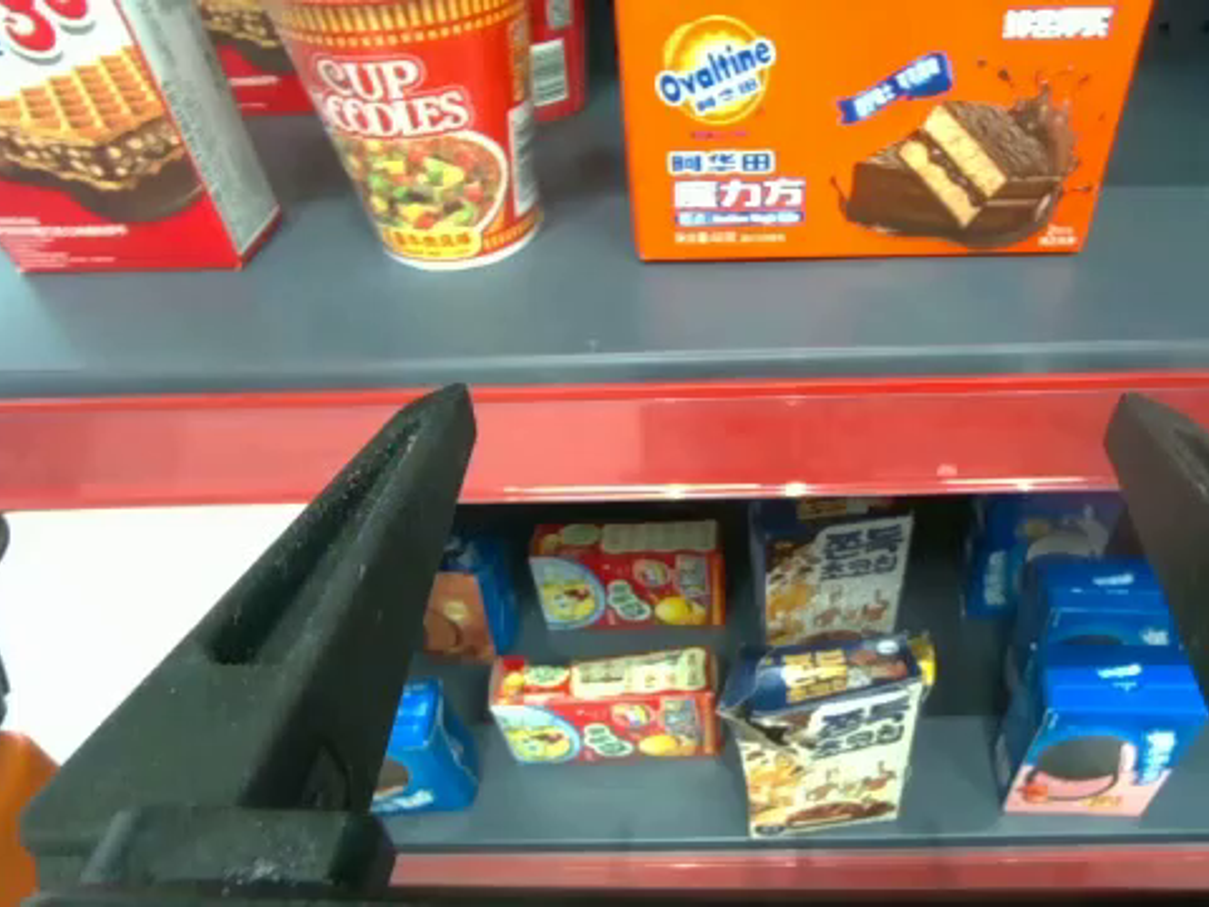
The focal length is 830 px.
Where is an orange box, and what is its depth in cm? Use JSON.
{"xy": [890, 124], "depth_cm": 28.5}
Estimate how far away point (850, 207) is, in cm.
30.4
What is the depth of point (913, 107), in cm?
28.2
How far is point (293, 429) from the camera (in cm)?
27.7
